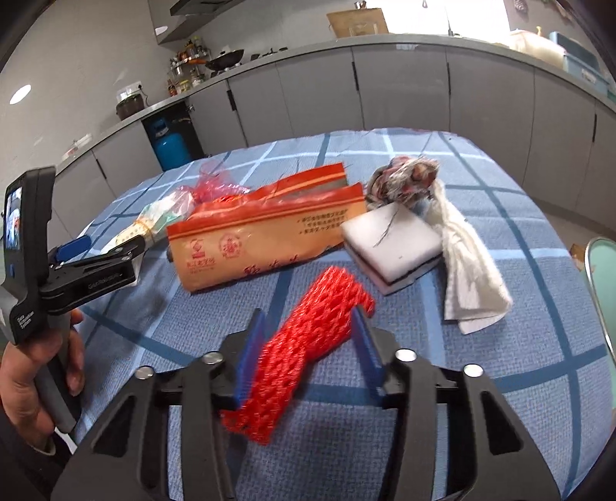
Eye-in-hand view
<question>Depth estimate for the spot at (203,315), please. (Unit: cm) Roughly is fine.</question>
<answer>About 17 cm</answer>
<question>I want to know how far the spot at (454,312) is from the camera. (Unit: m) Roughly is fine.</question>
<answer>About 0.11 m</answer>
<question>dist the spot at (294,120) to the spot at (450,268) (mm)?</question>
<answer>About 1306 mm</answer>
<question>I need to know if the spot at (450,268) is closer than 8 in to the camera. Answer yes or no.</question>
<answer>Yes</answer>
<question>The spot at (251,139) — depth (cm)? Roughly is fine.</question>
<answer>About 141 cm</answer>
